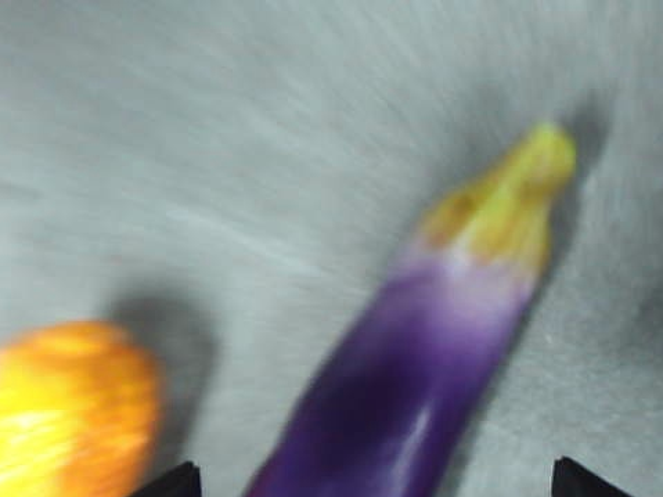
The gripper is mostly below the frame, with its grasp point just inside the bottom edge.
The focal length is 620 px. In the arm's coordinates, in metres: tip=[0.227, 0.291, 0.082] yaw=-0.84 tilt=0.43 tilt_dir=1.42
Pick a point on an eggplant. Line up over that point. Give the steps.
Eggplant: pixel (366, 471)
Spot straight below the gripper: (392, 468)
Error right in the picture ≈ -0.005 m
Error up in the picture ≈ -0.001 m
Picture right, in the arm's axes = (cos(yaw), sin(yaw)) = (cos(-0.84), sin(-0.84)) = (0.667, -0.745)
Picture up, in the arm's axes = (-sin(yaw), cos(yaw)) = (0.745, 0.667)
Move = error right * picture right + error up * picture up = -0.005 * (0.667, -0.745) + (-0.001) * (0.745, 0.667) = (-0.004, 0.003) m
New position = tip + move = (0.227, 0.291) + (-0.004, 0.003) = (0.223, 0.294) m
Distance to move = sqrt((-0.004)^2 + 0.003^2) = 0.005 m
Lined up before the move (within 0.02 m)? 0.005 < 0.02, so yes
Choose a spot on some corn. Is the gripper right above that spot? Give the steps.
Corn: pixel (35, 429)
Spot straight below the gripper: (392, 468)
Error right in the picture ≈ -0.092 m
Error up in the picture ≈ 0.002 m
Picture right, in the arm's axes = (cos(yaw), sin(yaw)) = (cos(-0.84), sin(-0.84)) = (0.667, -0.745)
Picture up, in the arm's axes = (-sin(yaw), cos(yaw)) = (0.745, 0.667)
Move = error right * picture right + error up * picture up = -0.092 * (0.667, -0.745) + 0.002 * (0.745, 0.667) = (-0.060, 0.070) m
New position = tip + move = (0.227, 0.291) + (-0.060, 0.070) = (0.167, 0.361) m
Distance to move = sqrt((-0.060)^2 + 0.070^2) = 0.092 m
Lined up (within 0.02 m)? 0.092 >= 0.02, so no
